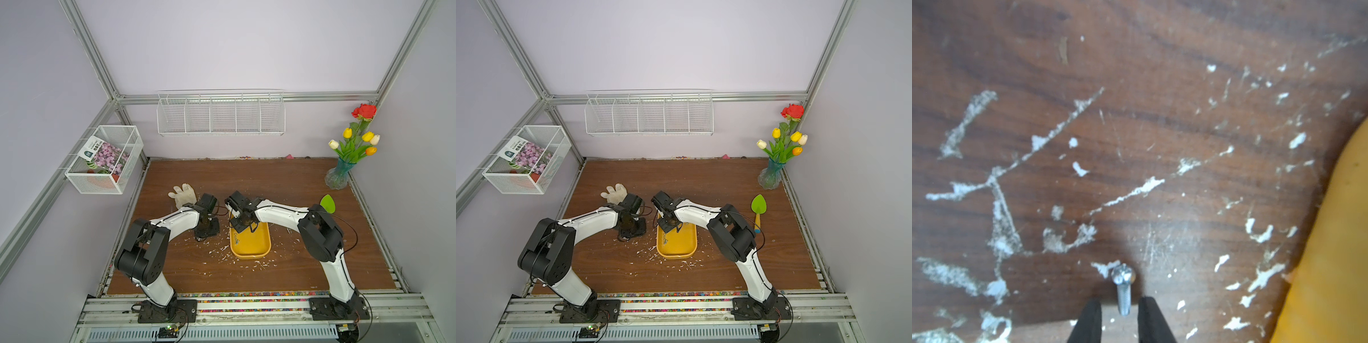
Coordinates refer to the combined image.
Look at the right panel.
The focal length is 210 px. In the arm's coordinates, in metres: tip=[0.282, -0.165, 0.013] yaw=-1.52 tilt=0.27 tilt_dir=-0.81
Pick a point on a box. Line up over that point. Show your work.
Box: pixel (1353, 263)
Going straight down, the gripper lands at: (1117, 308)
Error right in the picture ≈ 0.089 m
Error up in the picture ≈ 0.024 m
Picture right, in the arm's axes = (cos(yaw), sin(yaw)) = (cos(-1.52), sin(-1.52)) = (0.051, -0.999)
Picture up, in the arm's axes = (-sin(yaw), cos(yaw)) = (0.999, 0.051)
Move = error right × picture right + error up × picture up = 0.089 × (0.051, -0.999) + 0.024 × (0.999, 0.051) = (0.029, -0.088) m
Goal = tip + move = (0.282, -0.165) + (0.029, -0.088) = (0.311, -0.253) m
Length of the move = √(0.029² + (-0.088)²) = 0.093 m
Lined up to begin with (within 0.02 m)? 0.093 ≥ 0.02, so no
